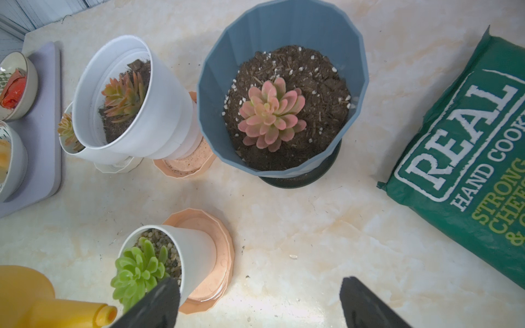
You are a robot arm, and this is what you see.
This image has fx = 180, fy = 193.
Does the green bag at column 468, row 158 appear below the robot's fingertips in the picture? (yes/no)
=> no
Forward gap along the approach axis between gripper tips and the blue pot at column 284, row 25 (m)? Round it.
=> 0.14 m
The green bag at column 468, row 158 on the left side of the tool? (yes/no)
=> no
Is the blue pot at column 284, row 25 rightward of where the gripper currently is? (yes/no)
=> yes
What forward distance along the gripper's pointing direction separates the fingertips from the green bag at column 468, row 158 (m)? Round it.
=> 0.11 m
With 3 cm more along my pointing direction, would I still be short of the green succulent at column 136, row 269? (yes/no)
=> yes
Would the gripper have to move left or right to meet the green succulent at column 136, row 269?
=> left
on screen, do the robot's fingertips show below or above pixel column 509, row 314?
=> above
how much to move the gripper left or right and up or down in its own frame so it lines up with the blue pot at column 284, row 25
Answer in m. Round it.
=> right 0.02 m; up 0.13 m
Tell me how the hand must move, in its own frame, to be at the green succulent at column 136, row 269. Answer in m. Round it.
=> left 0.12 m; down 0.06 m; forward 0.05 m
